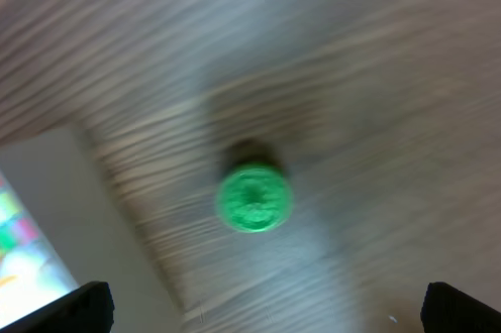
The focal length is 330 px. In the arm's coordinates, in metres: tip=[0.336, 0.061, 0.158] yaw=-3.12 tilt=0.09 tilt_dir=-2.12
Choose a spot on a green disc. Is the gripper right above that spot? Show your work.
Green disc: at (255, 195)
Spot straight below the gripper: (251, 152)
Gap right in the image: about 0.001 m
Gap up in the image: about -0.026 m
Image right, in the arm's axes = (cos(yaw), sin(yaw)) = (cos(-3.12), sin(-3.12)) = (-1.000, -0.022)
Image up, in the arm's axes = (-sin(yaw), cos(yaw)) = (0.022, -1.000)
Move = gap right * image right + gap up * image up = 0.001 * (-1.000, -0.022) + (-0.026) * (0.022, -1.000) = (-0.002, 0.026) m
New position = tip + move = (0.336, 0.061) + (-0.002, 0.026) = (0.334, 0.087) m
Distance to move = sqrt((-0.002)^2 + 0.026^2) = 0.026 m
Lined up (within 0.02 m)? 0.026 >= 0.02, so no
